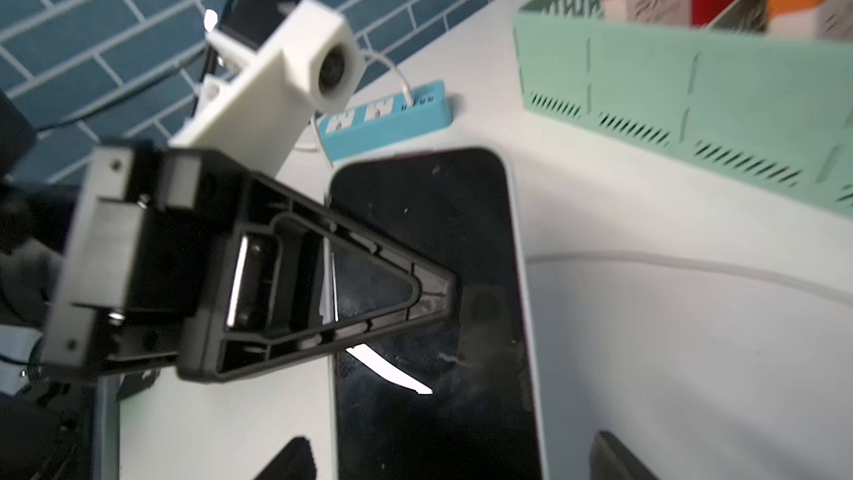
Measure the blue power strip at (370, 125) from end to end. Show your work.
Actual size ≈ 15.3 cm
Endpoints: (321, 140), (446, 102)
Size in pixels = √((446 - 321)² + (140 - 102)²) = 131 px
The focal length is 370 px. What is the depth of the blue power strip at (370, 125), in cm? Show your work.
Depth = focal length · actual size / size in pixels = 370 · 15.3 / 131 = 43.2 cm
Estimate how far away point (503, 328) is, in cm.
12.5
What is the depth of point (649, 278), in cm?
23.0
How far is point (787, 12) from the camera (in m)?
0.188
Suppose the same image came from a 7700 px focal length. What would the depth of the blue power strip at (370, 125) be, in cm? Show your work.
Depth = focal length · actual size / size in pixels = 7700 · 15.3 / 131 = 899.3 cm
